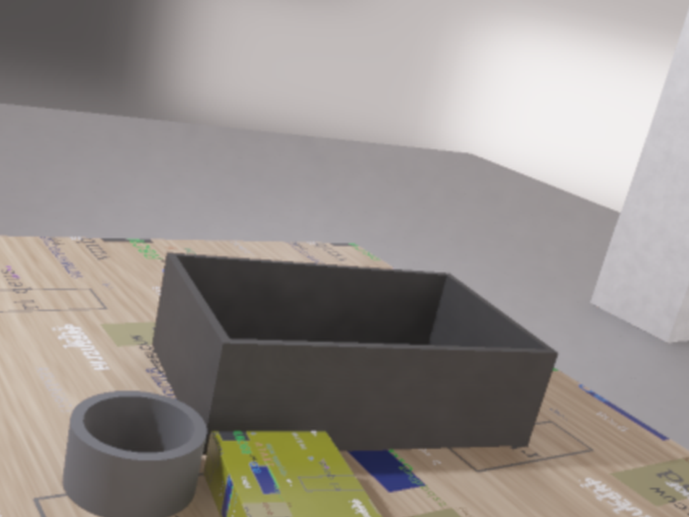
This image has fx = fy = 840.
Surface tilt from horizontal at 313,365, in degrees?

90

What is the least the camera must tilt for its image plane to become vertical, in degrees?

17

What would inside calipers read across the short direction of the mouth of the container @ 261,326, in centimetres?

18

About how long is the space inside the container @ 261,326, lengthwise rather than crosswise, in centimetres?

30

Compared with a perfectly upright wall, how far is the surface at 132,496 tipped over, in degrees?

0

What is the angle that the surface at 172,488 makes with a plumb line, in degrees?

0

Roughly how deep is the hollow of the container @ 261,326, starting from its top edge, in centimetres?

9

